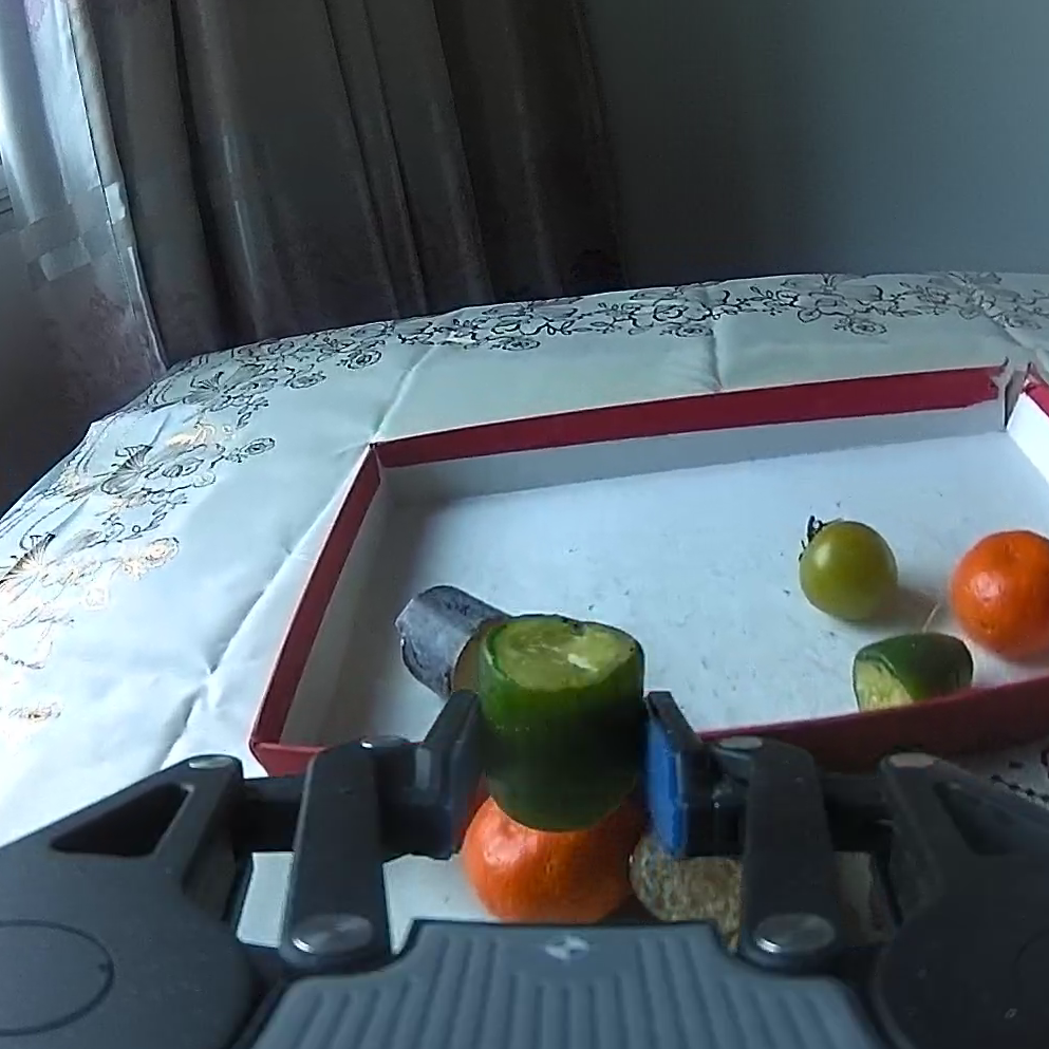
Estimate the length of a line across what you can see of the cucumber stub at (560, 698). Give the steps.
Real span ≈ 3.8 cm
Opposite edges: (559, 616), (564, 830)
Span in the image = √((564 − 559)² + (830 − 616)²) = 214 px
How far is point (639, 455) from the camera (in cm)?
36.4
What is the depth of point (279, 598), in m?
0.330
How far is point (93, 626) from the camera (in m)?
0.331
